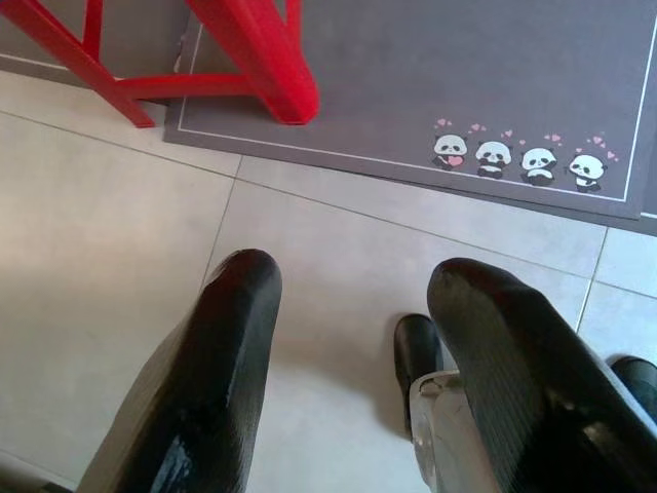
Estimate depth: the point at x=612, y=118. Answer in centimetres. That's 61.9 cm.
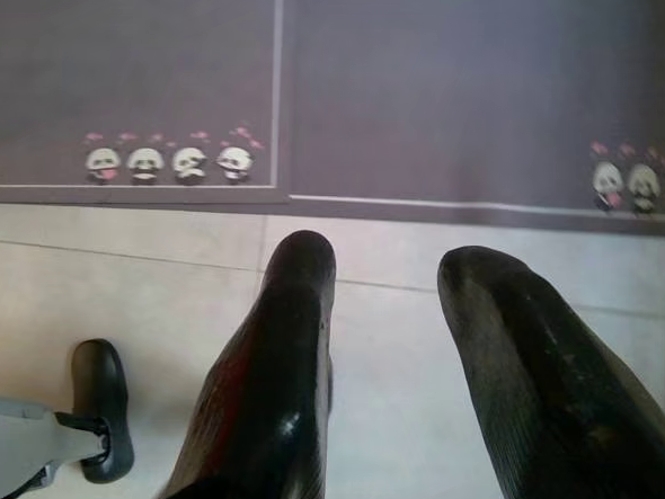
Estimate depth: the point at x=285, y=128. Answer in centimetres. That's 66.3 cm.
